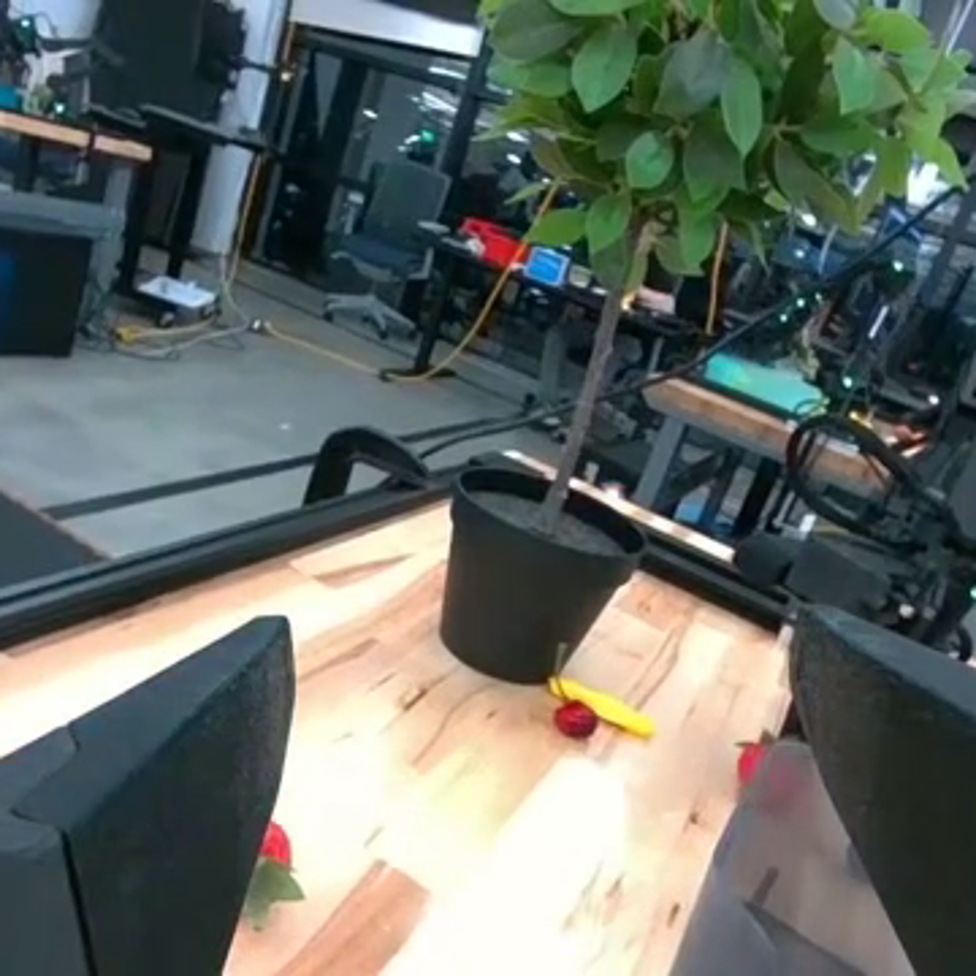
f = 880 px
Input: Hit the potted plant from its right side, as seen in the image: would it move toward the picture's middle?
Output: yes
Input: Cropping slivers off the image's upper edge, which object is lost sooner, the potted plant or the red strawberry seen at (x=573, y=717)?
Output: the potted plant
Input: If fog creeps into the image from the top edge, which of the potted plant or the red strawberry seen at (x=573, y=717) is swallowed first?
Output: the potted plant
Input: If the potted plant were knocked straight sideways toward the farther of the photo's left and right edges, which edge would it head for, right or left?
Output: left
